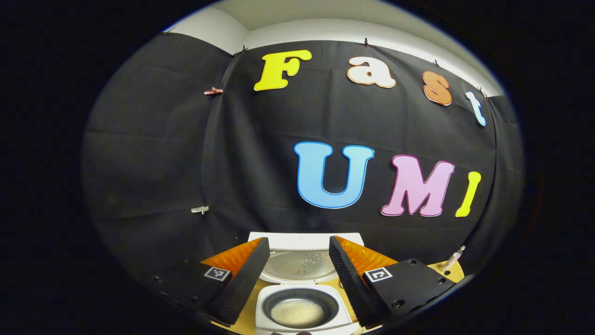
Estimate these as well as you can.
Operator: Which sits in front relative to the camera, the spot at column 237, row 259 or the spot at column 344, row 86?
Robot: spot at column 237, row 259
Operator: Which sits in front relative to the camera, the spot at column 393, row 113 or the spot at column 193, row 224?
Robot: spot at column 393, row 113
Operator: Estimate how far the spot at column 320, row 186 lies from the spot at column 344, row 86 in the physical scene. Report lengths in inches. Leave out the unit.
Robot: 20.8
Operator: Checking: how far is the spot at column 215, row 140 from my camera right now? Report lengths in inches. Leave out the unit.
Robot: 25.8
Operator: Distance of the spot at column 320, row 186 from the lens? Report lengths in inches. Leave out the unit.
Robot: 24.5
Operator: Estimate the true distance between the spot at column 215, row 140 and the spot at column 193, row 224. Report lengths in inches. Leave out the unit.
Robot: 20.1
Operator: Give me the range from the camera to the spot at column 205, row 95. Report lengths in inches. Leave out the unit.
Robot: 22.8
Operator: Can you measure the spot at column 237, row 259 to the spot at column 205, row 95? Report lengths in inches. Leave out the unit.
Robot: 33.5
